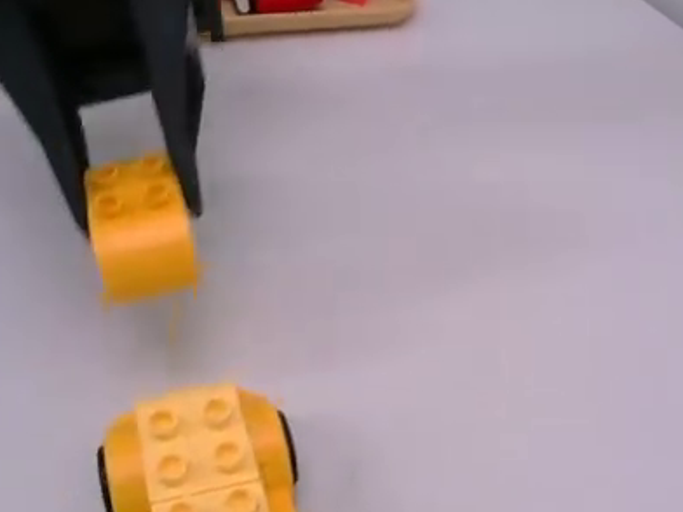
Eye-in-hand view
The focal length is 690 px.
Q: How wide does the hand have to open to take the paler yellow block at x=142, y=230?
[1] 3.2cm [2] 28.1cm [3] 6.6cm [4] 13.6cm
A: 1
